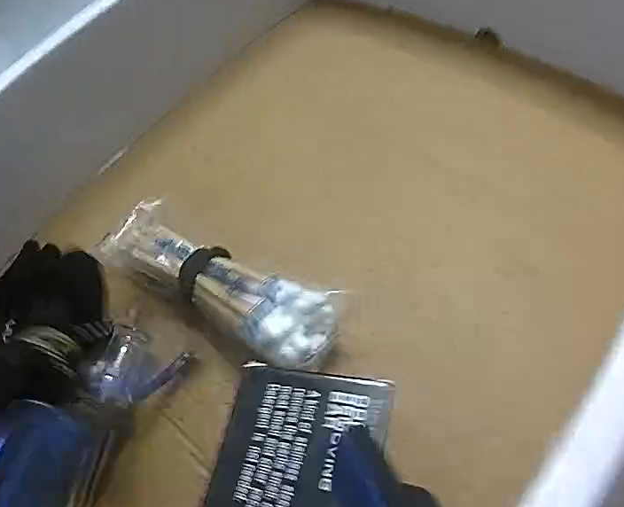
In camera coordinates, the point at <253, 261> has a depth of 26.2 cm.
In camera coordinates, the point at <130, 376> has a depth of 20.8 cm.
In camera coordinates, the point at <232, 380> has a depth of 22.7 cm.
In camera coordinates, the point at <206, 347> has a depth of 23.8 cm.
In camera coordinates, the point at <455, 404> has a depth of 21.0 cm.
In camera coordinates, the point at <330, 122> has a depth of 30.9 cm.
